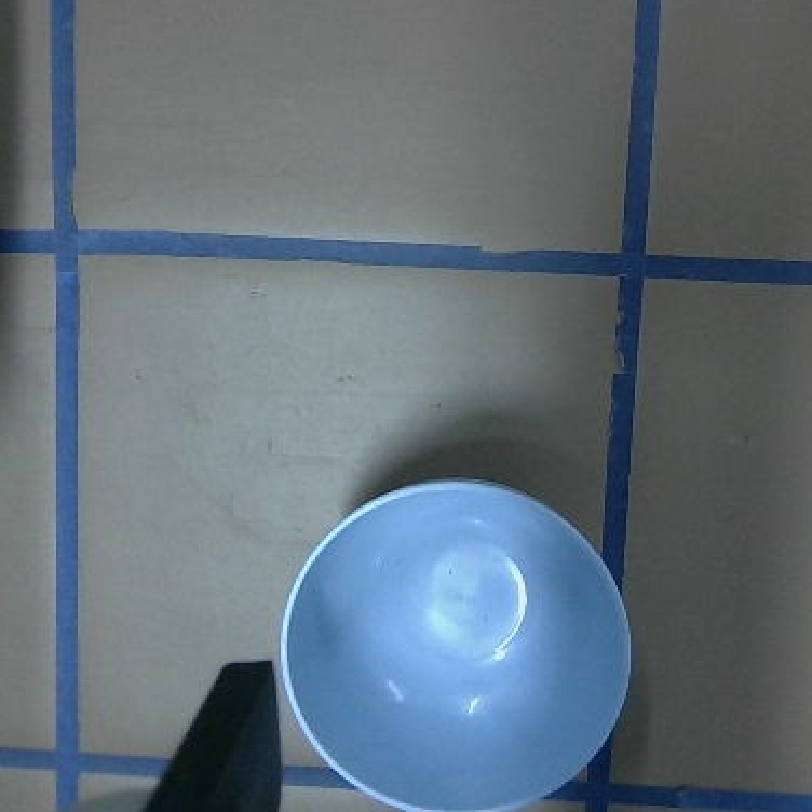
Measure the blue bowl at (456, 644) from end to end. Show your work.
Real size ≈ 13.6 cm
Edge pixels: (335, 530), (578, 772)
Size in pixels = √((578 - 335)² + (772 - 530)²) = 343 px
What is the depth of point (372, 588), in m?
0.432
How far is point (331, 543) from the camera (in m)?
0.391
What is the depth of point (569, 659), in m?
0.419
